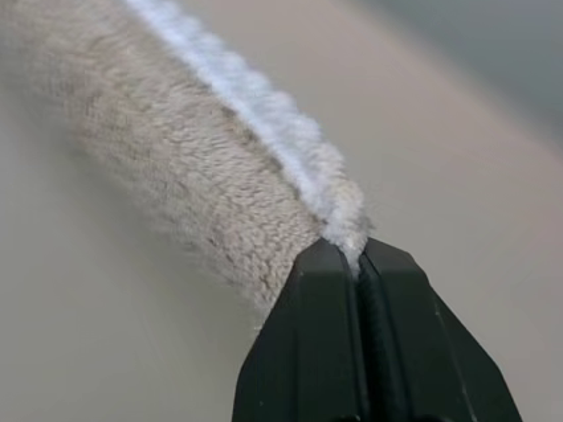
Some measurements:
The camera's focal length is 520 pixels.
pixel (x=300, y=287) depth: 7.4 centimeters.
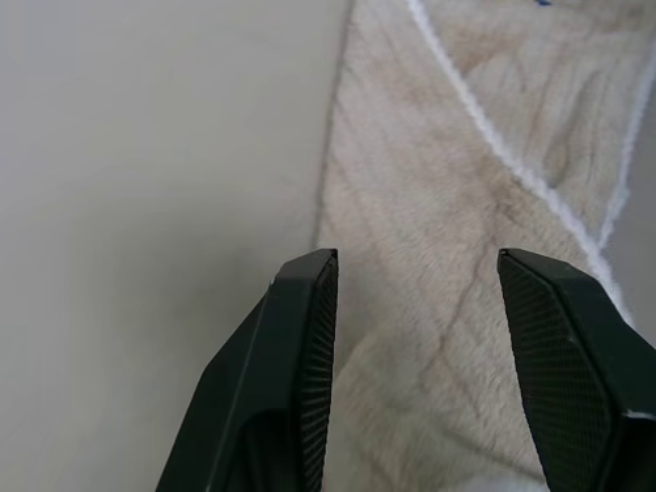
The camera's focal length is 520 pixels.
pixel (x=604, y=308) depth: 7.0 centimeters.
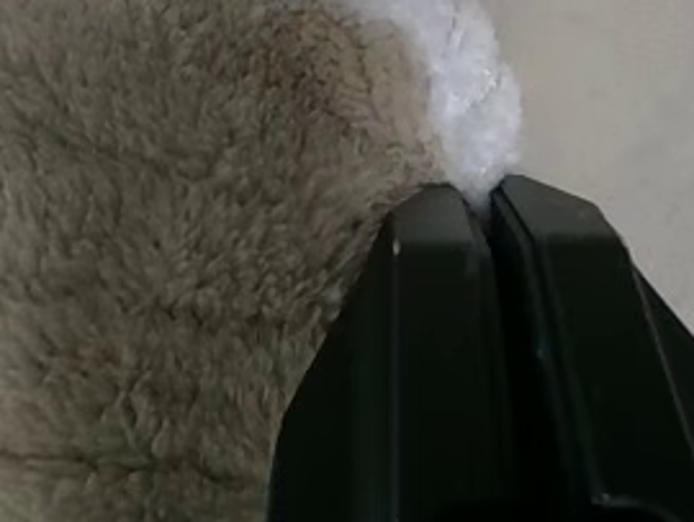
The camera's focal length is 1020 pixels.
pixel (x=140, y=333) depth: 8.7 centimeters.
